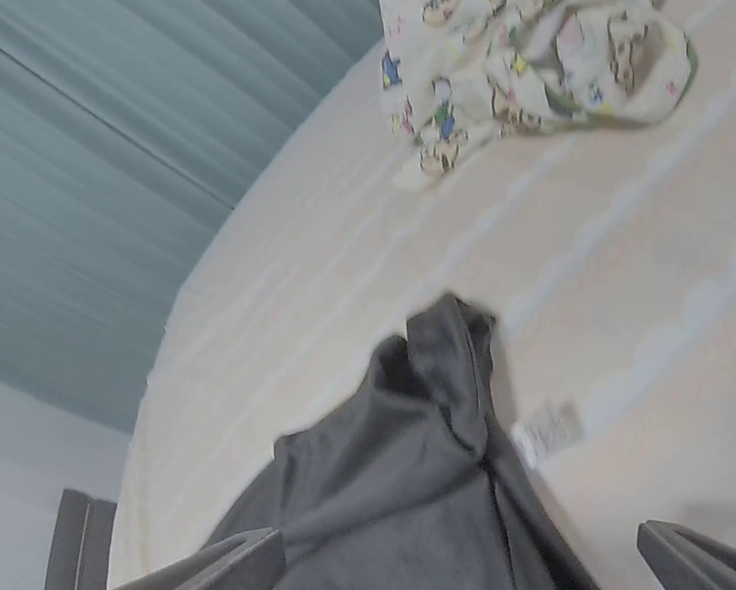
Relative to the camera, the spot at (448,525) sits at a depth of 0.145 meters.
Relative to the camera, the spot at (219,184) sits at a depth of 1.637 meters.
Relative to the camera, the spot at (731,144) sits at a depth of 0.139 meters.
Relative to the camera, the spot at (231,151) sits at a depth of 1.574 meters.
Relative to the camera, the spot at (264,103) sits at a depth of 1.497 meters.
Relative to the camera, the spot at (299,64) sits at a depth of 1.441 meters.
